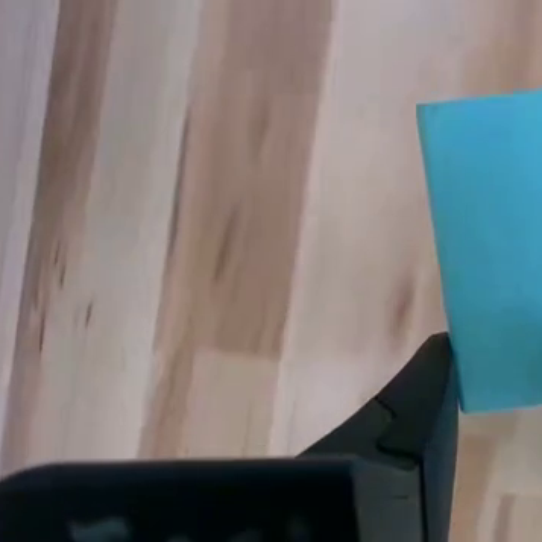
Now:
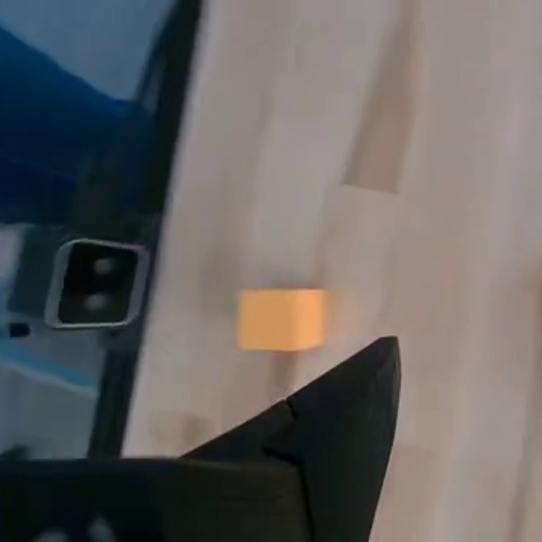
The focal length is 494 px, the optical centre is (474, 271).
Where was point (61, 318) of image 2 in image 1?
out of view
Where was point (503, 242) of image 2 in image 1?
out of view
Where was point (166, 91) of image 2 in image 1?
out of view
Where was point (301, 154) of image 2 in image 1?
out of view
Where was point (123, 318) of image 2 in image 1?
out of view
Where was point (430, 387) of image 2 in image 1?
out of view
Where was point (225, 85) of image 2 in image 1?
out of view
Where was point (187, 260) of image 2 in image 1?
out of view
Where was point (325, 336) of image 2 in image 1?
out of view
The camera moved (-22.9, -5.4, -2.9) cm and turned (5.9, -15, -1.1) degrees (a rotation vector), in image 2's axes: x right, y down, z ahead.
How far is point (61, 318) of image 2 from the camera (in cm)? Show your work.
Same point in image 1: out of view, so can't triangulate
Depth ≈ 22.9 cm
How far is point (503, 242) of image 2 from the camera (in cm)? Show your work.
Same point in image 1: out of view, so can't triangulate
Depth ≈ 24.8 cm
